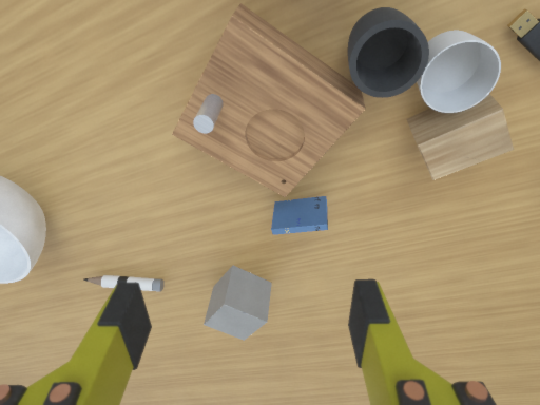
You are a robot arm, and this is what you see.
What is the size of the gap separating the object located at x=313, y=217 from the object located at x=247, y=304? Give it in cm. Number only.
11
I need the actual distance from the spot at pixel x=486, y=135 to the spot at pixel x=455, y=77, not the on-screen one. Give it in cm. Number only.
5
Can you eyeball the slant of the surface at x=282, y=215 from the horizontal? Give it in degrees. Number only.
90
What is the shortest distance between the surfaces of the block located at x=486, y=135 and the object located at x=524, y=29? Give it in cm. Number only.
3
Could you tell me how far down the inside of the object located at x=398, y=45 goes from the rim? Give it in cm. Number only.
4
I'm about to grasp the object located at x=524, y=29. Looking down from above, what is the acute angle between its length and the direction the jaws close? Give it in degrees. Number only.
34
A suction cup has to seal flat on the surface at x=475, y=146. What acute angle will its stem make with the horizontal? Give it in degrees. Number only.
90
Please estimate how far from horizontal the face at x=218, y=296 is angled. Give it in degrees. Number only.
90
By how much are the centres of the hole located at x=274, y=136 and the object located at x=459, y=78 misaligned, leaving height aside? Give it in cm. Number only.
13
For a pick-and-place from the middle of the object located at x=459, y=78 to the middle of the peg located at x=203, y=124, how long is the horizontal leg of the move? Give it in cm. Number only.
17
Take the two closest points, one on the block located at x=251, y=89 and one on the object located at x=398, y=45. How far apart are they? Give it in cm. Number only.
1
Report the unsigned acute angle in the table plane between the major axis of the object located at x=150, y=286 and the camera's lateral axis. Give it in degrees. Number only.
1
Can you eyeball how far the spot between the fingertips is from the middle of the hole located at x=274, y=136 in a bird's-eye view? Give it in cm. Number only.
3
